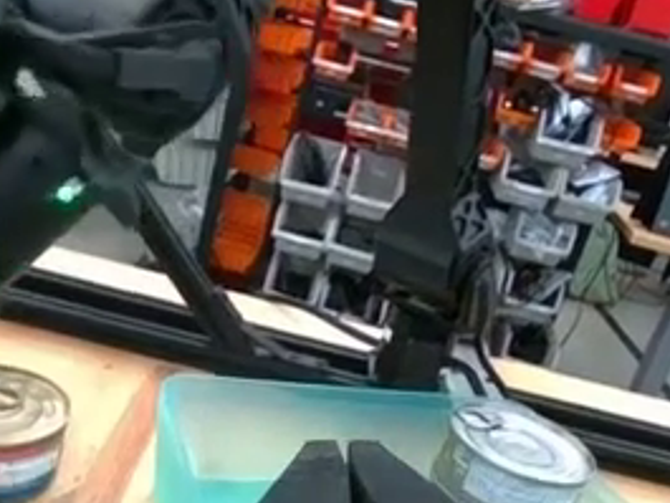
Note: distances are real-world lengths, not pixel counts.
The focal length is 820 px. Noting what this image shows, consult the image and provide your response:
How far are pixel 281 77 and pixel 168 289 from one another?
5.824 feet

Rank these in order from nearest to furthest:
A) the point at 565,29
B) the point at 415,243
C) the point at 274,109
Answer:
the point at 415,243, the point at 565,29, the point at 274,109

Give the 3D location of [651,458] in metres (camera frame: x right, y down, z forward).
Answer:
(0.242, 0.161, 0.640)

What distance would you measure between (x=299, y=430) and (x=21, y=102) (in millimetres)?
287

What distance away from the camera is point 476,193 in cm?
58.5

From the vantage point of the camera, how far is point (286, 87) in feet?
7.86

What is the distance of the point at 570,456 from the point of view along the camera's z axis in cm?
46.8

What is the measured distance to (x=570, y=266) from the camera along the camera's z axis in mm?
2198

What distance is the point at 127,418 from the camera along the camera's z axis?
527 mm

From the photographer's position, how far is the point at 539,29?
205.8 cm

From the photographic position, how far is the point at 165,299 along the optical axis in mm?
686

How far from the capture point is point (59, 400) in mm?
445

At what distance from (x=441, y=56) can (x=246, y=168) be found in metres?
2.13

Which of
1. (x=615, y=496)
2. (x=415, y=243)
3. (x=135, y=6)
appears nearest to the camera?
(x=135, y=6)

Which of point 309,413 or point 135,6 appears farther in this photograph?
point 309,413

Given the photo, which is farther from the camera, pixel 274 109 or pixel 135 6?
pixel 274 109

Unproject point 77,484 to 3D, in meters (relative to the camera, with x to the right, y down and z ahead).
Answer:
(-0.148, 0.133, 0.447)

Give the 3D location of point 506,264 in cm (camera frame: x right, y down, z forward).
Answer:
(44.3, 3.9, 219.7)

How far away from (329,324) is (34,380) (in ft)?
1.13

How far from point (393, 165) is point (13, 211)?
6.416 ft

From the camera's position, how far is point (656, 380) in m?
2.55

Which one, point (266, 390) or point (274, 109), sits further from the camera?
point (274, 109)
